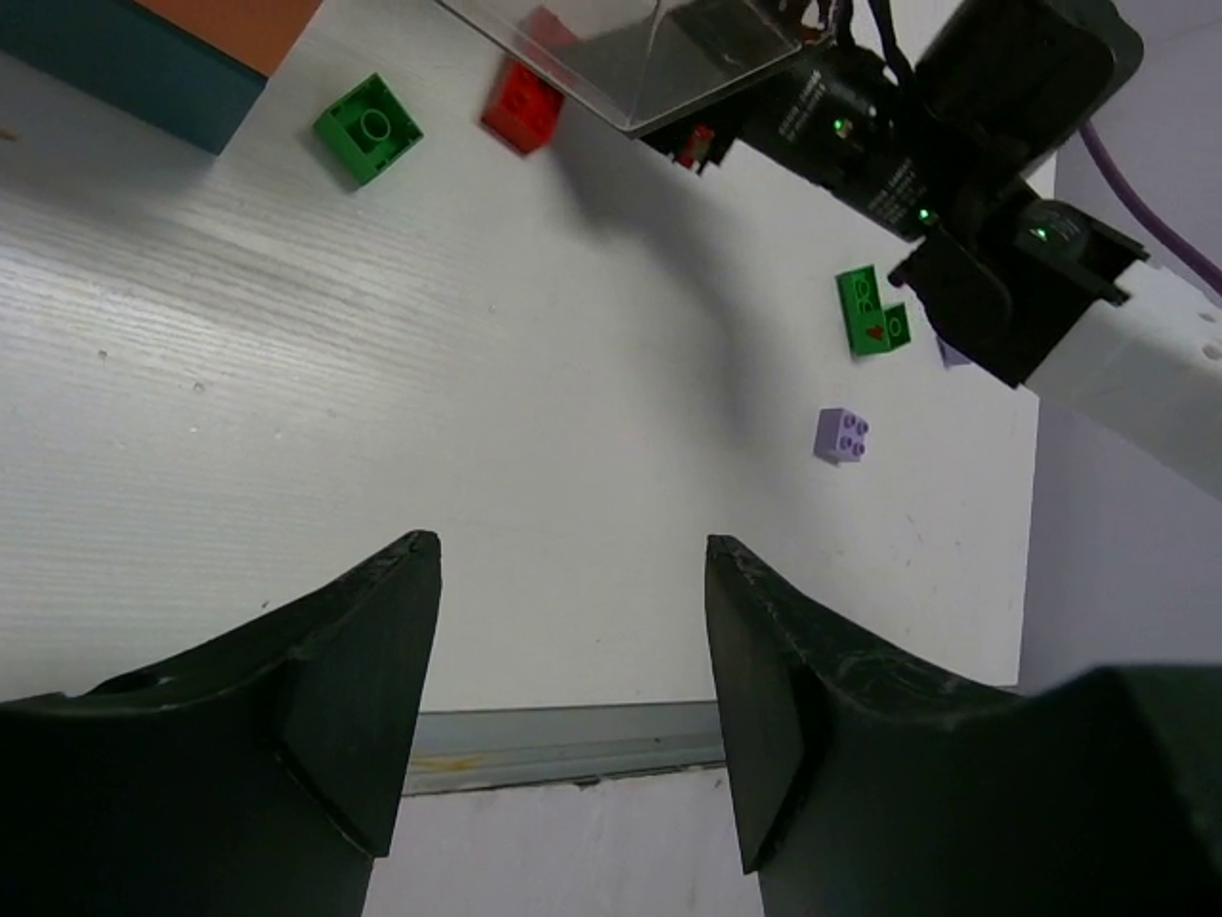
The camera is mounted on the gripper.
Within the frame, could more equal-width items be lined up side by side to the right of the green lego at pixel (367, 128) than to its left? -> yes
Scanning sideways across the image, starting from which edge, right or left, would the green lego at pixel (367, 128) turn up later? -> right
